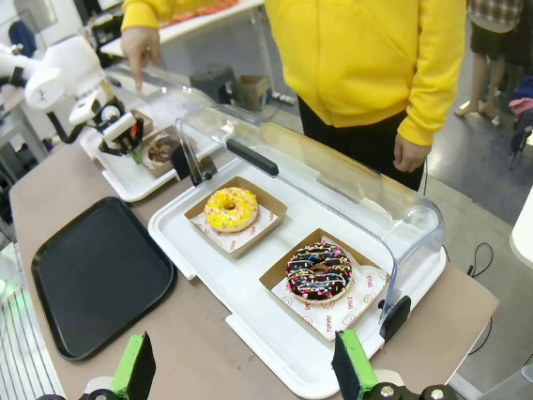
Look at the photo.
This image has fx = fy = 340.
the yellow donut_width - 88 mm
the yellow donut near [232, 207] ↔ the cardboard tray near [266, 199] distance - 61 mm
